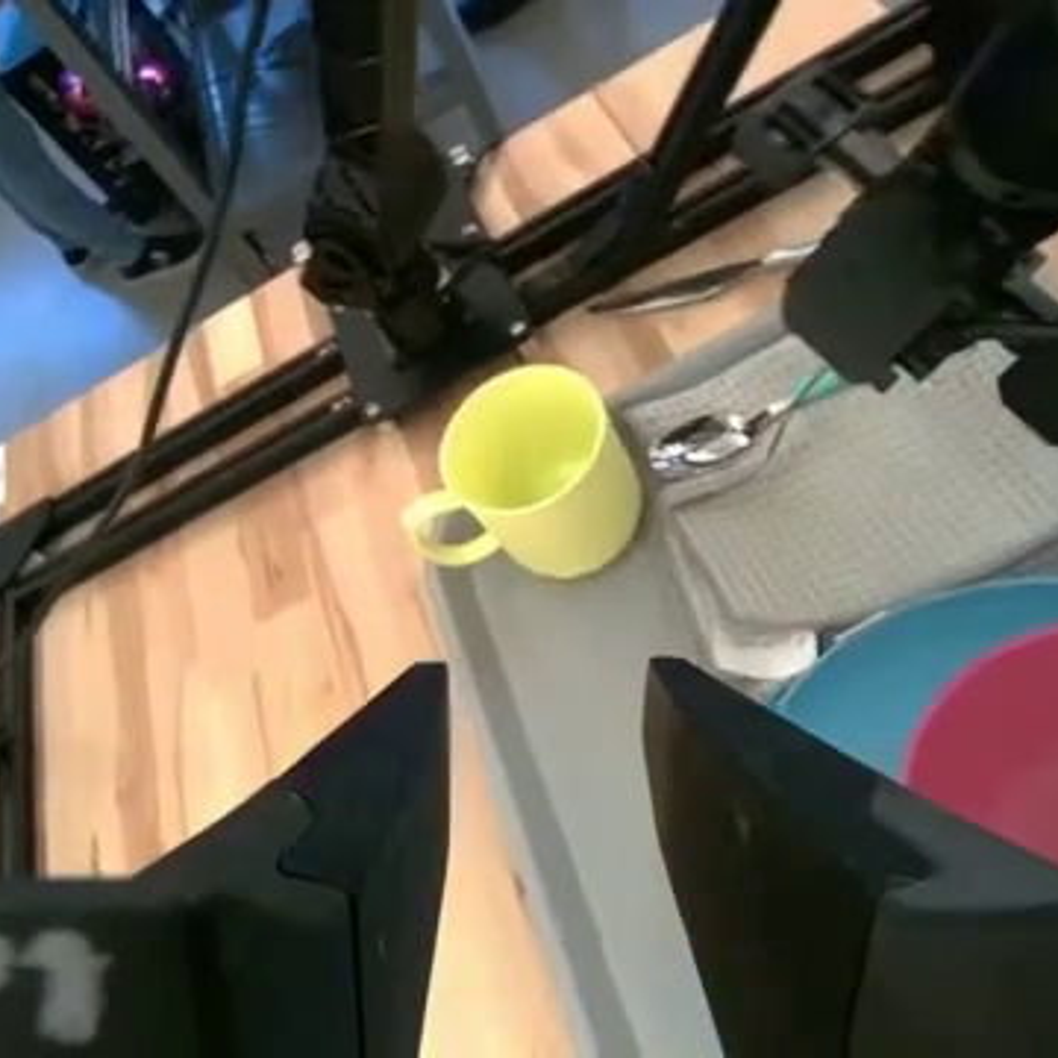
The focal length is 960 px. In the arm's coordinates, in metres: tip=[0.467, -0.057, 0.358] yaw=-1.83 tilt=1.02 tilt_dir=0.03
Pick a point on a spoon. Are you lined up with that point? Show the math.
Spoon: at (715, 442)
Going straight down, the gripper lands at: (868, 1049)
Gap right in the image ≈ -0.011 m
Gap up in the image ≈ 0.292 m
Image right, in the arm's axes = (cos(yaw), sin(yaw)) = (cos(-1.83), sin(-1.83)) = (-0.256, -0.967)
Image up, in the arm's axes = (-sin(yaw), cos(yaw)) = (0.967, -0.256)
Move = gap right × image right + gap up × image up = -0.011 × (-0.256, -0.967) + 0.292 × (0.967, -0.256) = (0.285, -0.064) m
Target = tip + move = (0.467, -0.057) + (0.285, -0.064) = (0.752, -0.121) m
Length of the move = √(0.285² + (-0.064)²) = 0.292 m
Lined up (within 0.02 m)? 0.292 ≥ 0.02, so no
